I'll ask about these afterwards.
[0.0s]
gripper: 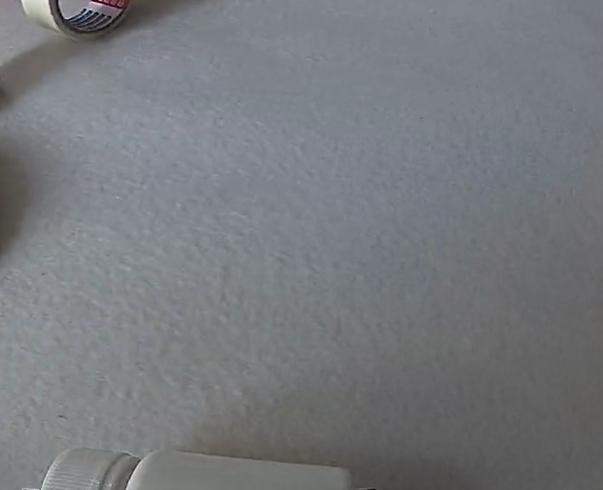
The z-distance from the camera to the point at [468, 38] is 0.239 metres.
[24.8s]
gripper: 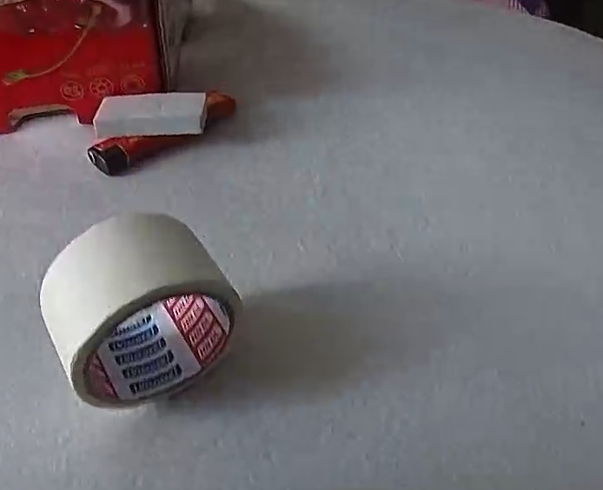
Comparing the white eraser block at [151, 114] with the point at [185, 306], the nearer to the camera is the point at [185, 306].
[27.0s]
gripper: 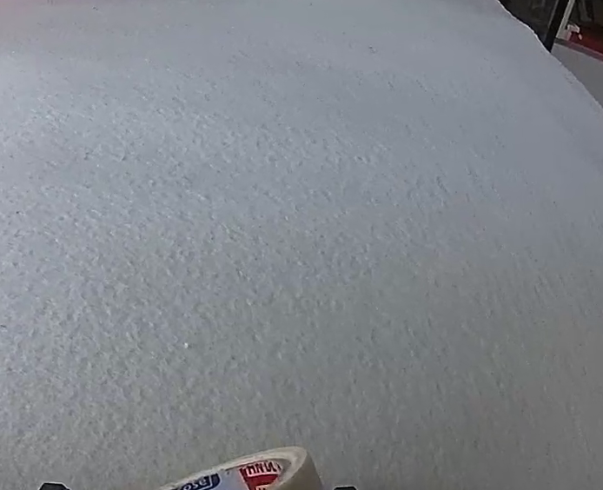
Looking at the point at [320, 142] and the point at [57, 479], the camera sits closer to the point at [57, 479].
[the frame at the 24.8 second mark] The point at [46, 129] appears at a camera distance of 0.258 metres.
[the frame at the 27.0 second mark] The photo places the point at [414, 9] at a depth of 0.395 metres.
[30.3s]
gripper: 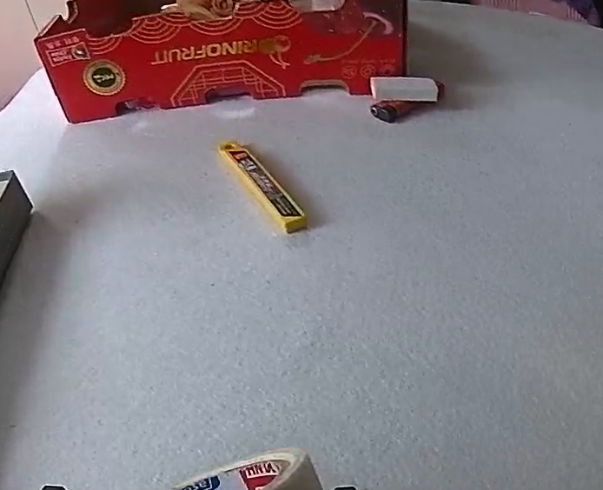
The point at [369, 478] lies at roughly 0.211 metres from the camera.
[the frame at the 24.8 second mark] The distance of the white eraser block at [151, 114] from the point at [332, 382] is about 0.144 metres.
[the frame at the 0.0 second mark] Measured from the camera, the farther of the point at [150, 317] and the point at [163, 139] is the point at [163, 139].
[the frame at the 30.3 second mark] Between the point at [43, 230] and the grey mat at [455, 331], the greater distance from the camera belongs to the point at [43, 230].
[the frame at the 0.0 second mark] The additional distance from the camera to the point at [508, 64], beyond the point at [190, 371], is 0.087 metres.
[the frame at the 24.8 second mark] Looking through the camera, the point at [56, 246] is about 0.199 metres away.
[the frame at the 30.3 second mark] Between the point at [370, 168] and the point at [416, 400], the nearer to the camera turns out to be the point at [416, 400].
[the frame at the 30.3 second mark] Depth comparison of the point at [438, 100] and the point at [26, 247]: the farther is the point at [438, 100].
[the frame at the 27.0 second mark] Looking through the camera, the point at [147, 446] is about 0.123 metres away.
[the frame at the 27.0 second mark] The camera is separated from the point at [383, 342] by 0.160 metres.
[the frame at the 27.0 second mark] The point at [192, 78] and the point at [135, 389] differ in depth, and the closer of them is the point at [135, 389].
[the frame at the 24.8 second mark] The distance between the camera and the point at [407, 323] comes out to 0.186 metres.
